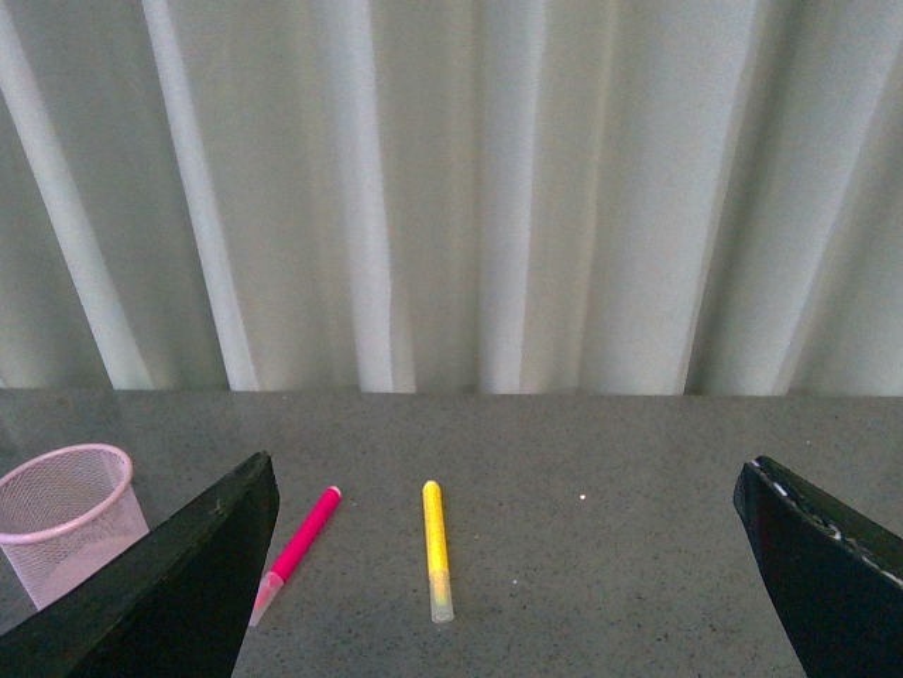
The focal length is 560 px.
Determine the left-right offset of the pink pen seen at 284,565 from the fingertips. Roughly is fine. 136 mm left
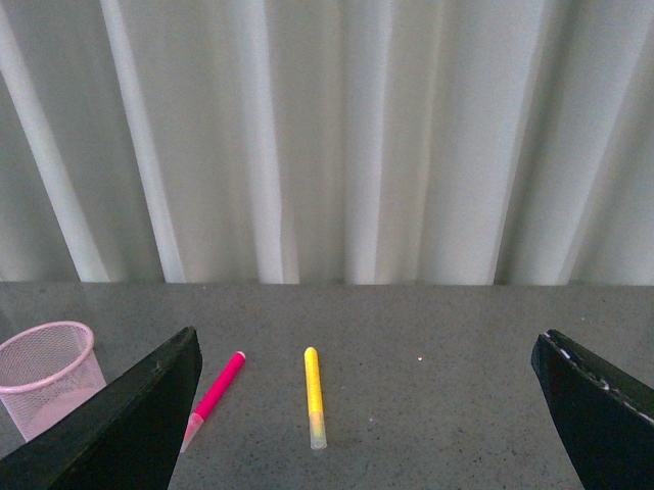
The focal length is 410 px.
Determine the left-right offset of the pink pen seen at 215,393 from the fingertips. Roughly is fine. 131 mm left
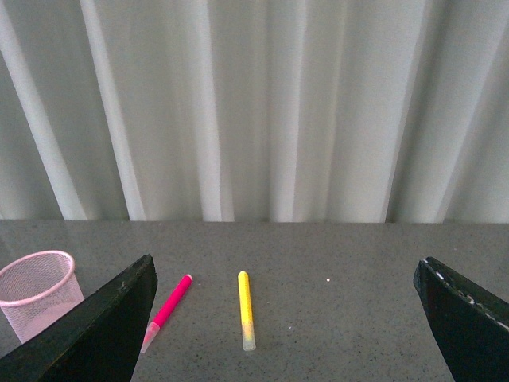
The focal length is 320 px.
Determine the left-right offset of the pink pen seen at 154,326 from the fingertips. Roughly is fine. 141 mm left
